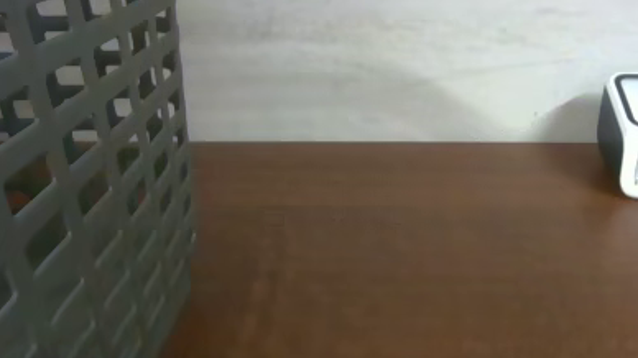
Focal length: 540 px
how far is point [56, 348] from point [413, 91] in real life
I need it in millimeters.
467 millimeters
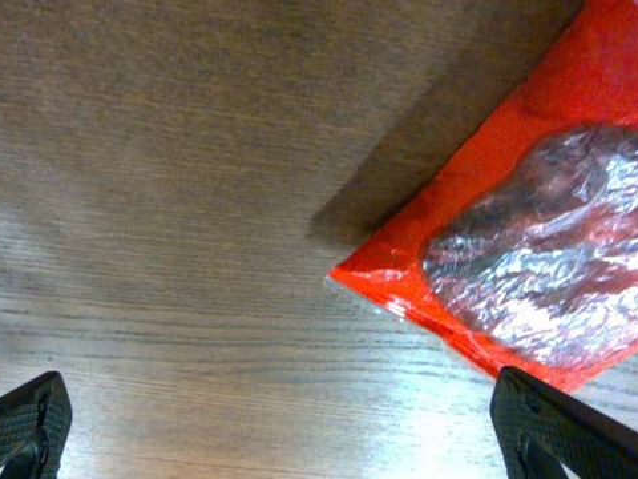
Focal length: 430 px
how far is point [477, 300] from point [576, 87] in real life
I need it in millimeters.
75 millimeters
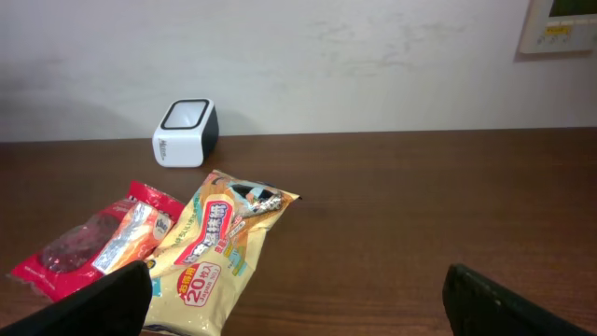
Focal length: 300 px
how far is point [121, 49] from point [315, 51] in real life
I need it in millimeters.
377 millimeters
